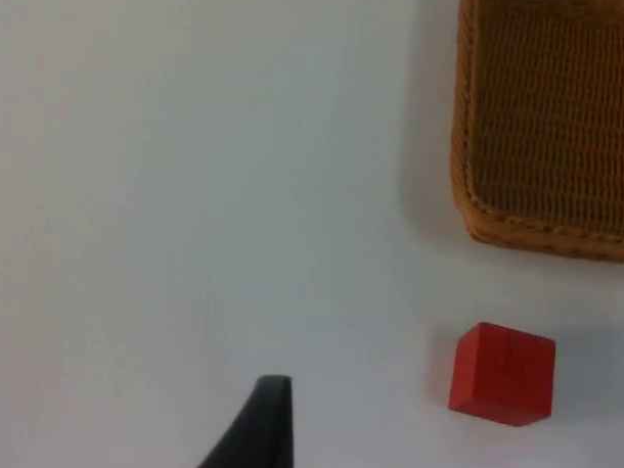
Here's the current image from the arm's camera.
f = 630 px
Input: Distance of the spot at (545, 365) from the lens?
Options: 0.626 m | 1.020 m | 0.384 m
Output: 0.384 m
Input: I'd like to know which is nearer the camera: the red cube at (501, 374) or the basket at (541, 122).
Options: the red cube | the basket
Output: the red cube
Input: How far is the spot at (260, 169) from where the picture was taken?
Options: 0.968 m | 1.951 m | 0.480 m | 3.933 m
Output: 0.480 m
